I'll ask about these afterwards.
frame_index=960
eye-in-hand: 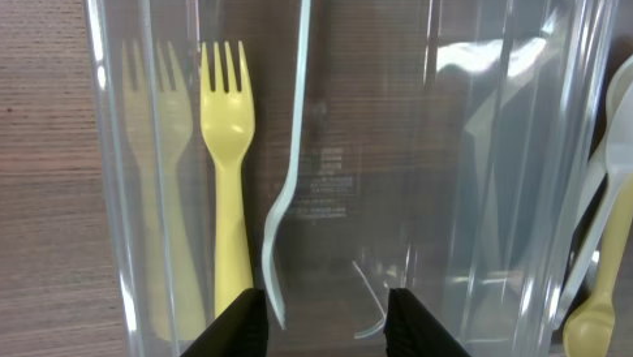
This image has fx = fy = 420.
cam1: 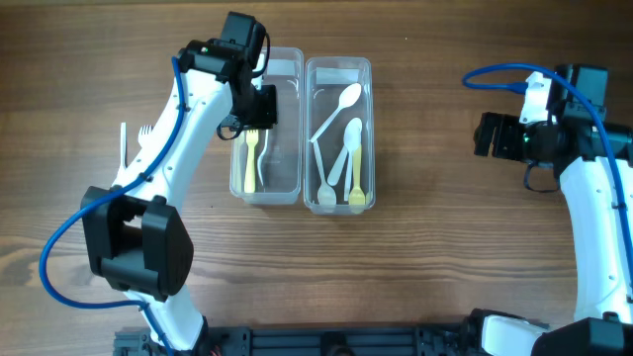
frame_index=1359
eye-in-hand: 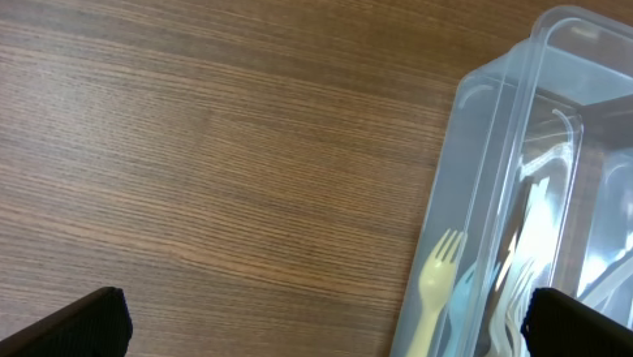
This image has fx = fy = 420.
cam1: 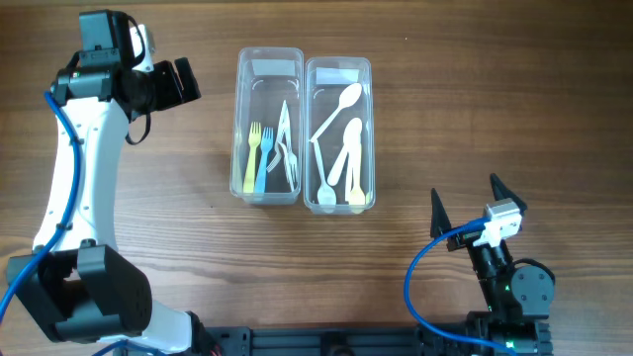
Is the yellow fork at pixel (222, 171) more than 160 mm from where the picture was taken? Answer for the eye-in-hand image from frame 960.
Yes.

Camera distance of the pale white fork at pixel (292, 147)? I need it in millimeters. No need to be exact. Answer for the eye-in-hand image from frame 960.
Around 219 mm.

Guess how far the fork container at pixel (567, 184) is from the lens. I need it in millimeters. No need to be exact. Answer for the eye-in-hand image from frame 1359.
Its depth is about 319 mm.

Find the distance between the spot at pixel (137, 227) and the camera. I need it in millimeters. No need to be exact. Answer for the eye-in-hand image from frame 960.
The depth is 226 mm.

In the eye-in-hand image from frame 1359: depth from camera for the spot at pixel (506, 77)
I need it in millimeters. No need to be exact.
About 228 mm.

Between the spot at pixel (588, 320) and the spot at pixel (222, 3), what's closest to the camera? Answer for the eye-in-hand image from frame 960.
Looks like the spot at pixel (222, 3).

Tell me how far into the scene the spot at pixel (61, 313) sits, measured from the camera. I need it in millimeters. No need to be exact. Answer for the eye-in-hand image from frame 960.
About 238 mm from the camera.

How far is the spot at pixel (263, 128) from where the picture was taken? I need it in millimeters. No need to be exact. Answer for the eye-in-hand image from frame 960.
Close to 214 mm.

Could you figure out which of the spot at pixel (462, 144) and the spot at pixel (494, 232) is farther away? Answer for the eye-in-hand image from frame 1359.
the spot at pixel (462, 144)

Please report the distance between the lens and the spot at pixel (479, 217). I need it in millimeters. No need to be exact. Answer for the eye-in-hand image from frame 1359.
It's about 219 mm away.

